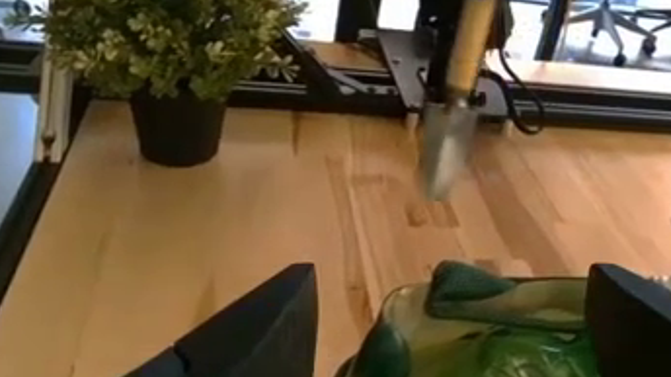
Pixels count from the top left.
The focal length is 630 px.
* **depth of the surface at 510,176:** 23.1 in
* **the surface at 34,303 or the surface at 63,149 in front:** the surface at 34,303
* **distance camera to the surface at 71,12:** 17.3 in
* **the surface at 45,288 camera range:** 16.4 in
